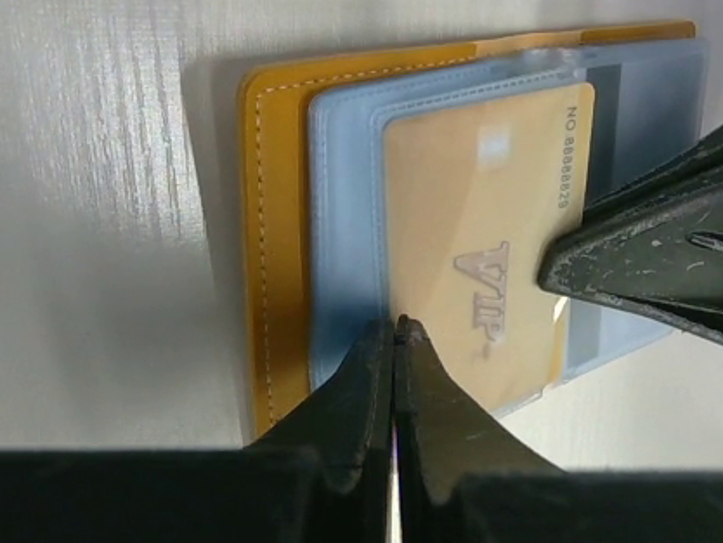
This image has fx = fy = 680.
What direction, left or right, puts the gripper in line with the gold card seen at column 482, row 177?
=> Right.
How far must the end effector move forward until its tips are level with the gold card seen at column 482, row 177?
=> Approx. 2.7 cm.
